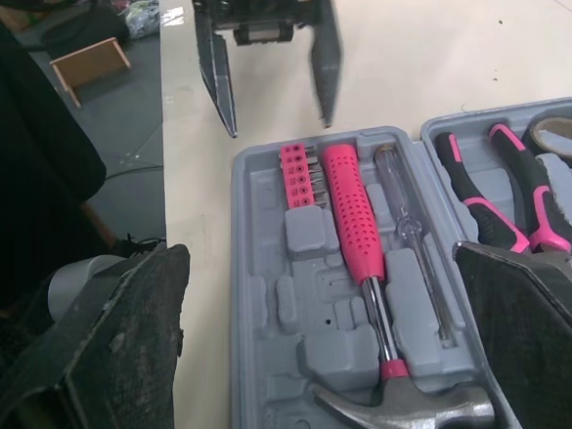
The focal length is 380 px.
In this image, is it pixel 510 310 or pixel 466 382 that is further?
pixel 466 382

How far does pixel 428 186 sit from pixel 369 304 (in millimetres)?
83

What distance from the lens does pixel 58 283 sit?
14.11 inches

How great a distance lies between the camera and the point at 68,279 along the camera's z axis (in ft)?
1.18

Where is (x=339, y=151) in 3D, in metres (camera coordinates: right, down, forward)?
(0.035, -0.041, 0.250)

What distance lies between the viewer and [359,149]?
0.25 metres

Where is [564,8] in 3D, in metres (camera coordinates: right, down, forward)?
(0.287, -0.213, 0.381)

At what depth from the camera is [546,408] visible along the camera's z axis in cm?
6.3

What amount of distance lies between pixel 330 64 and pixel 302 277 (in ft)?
0.40

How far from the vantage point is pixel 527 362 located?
68 millimetres

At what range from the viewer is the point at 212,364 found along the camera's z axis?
199mm

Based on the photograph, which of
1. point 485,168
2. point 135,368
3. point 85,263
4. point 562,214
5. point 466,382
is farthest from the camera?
point 85,263

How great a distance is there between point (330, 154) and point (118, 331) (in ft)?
0.67

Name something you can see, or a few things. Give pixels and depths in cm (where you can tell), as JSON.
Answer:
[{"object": "pink bit strip", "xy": [296, 172], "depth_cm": 24.3}, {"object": "clear-handled screwdriver", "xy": [414, 245]}]

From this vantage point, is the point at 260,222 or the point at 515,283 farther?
the point at 260,222

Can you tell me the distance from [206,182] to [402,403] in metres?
0.20

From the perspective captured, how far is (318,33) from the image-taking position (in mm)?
220

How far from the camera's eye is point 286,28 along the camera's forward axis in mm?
234
